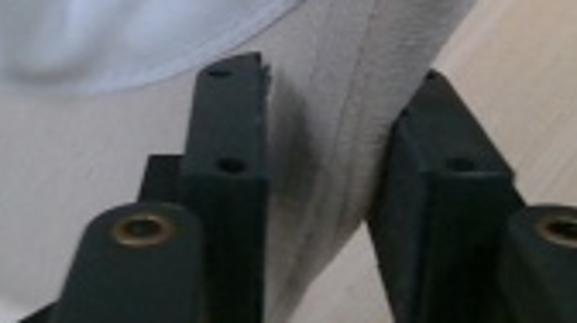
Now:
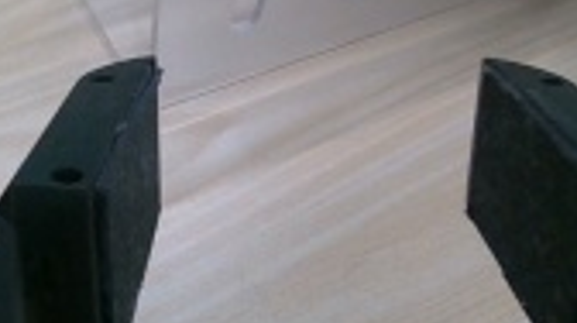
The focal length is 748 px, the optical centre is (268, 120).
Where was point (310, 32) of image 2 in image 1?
out of view
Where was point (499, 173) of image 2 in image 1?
on the gripper
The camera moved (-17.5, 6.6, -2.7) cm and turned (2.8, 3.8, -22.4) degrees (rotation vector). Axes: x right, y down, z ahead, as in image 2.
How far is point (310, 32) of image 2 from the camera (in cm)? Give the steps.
Same point in image 1: out of view, so can't triangulate
Depth ≈ 23.5 cm
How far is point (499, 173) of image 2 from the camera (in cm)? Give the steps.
Same point in image 1: it moves with the camera, so can't triangulate
Depth ≈ 10.4 cm
